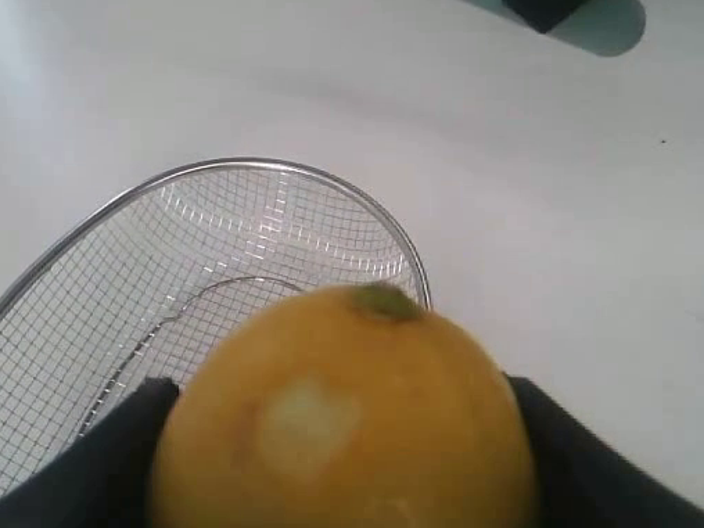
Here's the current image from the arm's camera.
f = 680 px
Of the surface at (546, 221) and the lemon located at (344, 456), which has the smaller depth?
the lemon located at (344, 456)
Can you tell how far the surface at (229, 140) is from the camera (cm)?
48.6 cm
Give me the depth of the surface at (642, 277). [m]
0.435 m
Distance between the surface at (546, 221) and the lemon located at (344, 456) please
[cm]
40.1 cm
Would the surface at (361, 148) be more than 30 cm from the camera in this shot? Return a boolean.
true
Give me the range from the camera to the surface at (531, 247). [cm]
44.7 cm
